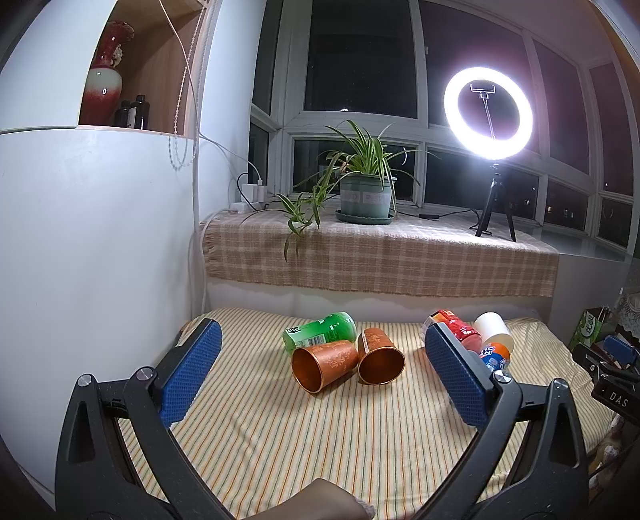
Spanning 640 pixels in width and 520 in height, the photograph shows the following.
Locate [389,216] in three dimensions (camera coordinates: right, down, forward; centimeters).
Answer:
(18.1, -9.8, 62.8)

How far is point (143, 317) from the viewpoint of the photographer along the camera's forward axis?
0.356 m

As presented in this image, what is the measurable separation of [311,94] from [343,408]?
4.262 ft

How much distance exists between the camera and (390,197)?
0.594 meters

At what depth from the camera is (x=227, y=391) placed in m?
0.305

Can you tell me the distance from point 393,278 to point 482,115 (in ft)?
1.645

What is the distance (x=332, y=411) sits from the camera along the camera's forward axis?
29.0cm

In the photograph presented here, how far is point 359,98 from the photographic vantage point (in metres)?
1.067

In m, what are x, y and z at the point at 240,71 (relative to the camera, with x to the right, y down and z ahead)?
(-0.247, -0.555, 0.572)

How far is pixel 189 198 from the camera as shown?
1.608ft

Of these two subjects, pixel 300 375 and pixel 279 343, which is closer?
pixel 300 375

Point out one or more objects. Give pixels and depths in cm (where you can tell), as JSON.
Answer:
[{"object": "checked-cloth window ledge", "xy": [380, 256]}, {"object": "potted plant", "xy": [364, 196], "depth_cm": 56.3}, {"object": "green cup", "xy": [320, 336], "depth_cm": 38.6}, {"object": "striped cloth table", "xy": [320, 440], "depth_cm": 24.1}, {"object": "white cabinet", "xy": [80, 240]}]

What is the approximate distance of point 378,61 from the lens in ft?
3.236

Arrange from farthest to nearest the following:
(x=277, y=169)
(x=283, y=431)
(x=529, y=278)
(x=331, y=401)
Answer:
(x=277, y=169) → (x=529, y=278) → (x=331, y=401) → (x=283, y=431)

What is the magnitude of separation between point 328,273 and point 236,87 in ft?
1.967

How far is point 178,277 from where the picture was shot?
470 mm

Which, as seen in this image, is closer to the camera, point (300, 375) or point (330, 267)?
point (300, 375)

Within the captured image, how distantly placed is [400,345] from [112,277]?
1.725 ft
